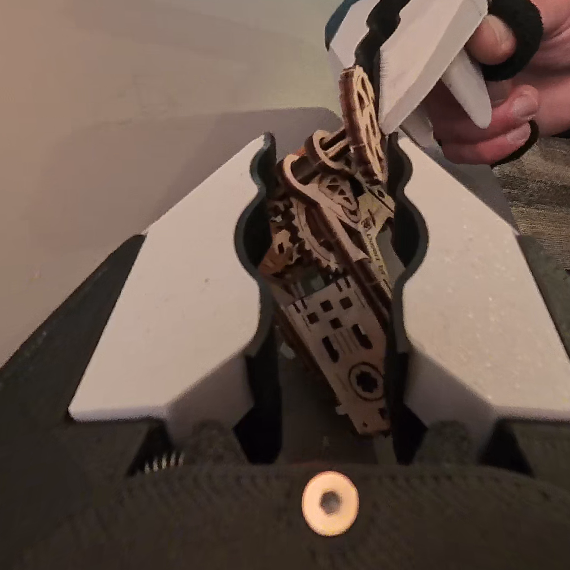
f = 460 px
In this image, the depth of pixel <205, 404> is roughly 7.2 centimetres.
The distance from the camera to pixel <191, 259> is 9.0 centimetres.
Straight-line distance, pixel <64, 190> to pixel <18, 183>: 1.5 centimetres.
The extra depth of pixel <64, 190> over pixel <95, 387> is 10.5 centimetres.
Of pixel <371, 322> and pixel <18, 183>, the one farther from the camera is pixel <18, 183>.
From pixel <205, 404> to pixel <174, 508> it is 1.7 centimetres.
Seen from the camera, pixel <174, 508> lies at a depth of 5.7 centimetres.
